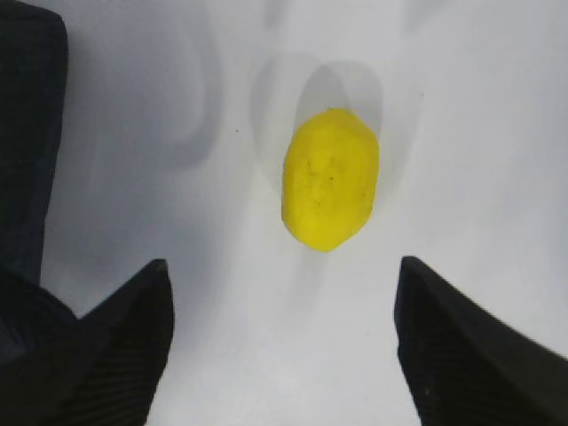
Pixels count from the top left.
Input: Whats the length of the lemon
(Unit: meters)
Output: At its longest, the lemon measures roughly 0.068 metres.
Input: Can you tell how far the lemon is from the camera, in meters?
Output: Looking through the camera, the lemon is about 0.194 metres away.
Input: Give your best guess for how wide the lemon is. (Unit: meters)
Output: To grasp the lemon, the gripper must open about 0.044 metres.
